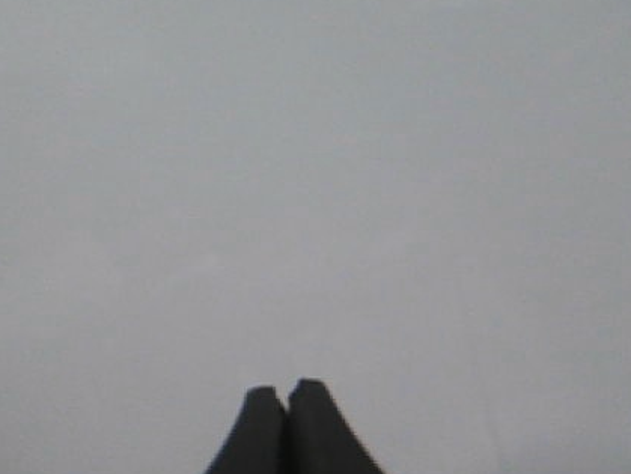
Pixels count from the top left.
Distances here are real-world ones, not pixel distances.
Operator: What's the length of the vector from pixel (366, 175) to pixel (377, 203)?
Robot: 1.1cm
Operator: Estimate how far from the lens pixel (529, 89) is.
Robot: 25.0cm
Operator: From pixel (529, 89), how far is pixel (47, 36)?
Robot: 17.7cm
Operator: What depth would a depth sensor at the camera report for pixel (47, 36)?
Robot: 27.8cm
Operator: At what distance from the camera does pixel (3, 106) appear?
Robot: 28.8cm
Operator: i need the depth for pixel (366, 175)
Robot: 26.7cm
